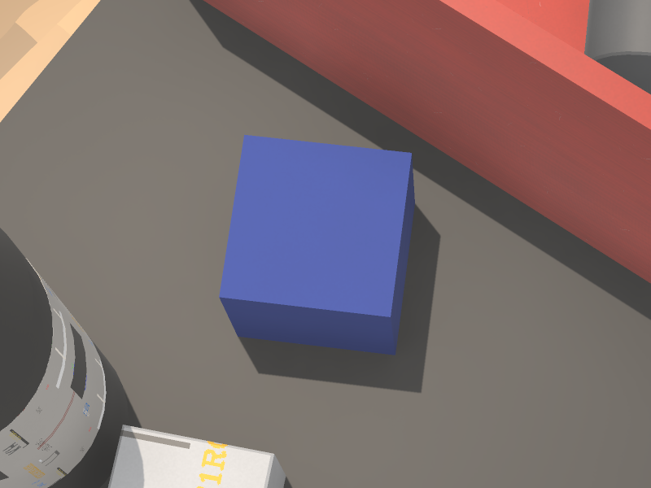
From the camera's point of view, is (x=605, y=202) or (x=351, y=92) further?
(x=351, y=92)

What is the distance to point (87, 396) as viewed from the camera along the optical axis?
1.700ft

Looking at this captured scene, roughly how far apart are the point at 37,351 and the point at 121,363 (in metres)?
0.130

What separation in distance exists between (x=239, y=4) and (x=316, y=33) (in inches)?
1.40

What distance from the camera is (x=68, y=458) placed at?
0.528 meters

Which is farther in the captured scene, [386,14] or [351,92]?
[351,92]

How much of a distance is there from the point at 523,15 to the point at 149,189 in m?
0.132

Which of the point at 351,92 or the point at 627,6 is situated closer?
the point at 627,6

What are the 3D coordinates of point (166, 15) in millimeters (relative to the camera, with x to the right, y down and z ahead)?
(-52, -75, 618)

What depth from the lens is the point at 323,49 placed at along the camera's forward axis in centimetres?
58.3

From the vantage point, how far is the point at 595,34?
0.568 metres

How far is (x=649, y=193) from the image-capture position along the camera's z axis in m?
0.512

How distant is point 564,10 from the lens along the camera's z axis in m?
0.607

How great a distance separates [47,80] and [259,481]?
6.36 inches

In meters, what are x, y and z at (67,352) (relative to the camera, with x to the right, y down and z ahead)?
(-0.066, 0.028, 0.490)

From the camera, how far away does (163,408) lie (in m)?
0.582

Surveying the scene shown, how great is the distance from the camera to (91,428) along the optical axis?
532 mm
